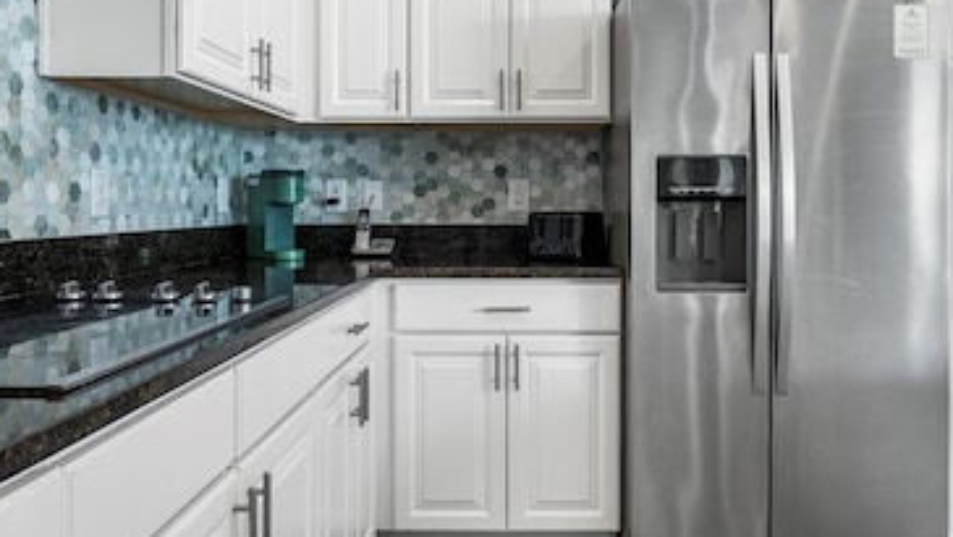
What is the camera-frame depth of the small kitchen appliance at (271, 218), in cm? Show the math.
Edge pixels: (275, 168), (274, 266)
Real size across the view: about 33.3 cm
Size in the image = sqrt((275 - 274)^2 + (266 - 168)^2) = 98 px
Focal length: about 870 px
Distance from the camera = focal length * real size / size in the image = 870 * 33.3 / 98 = 295.6 cm
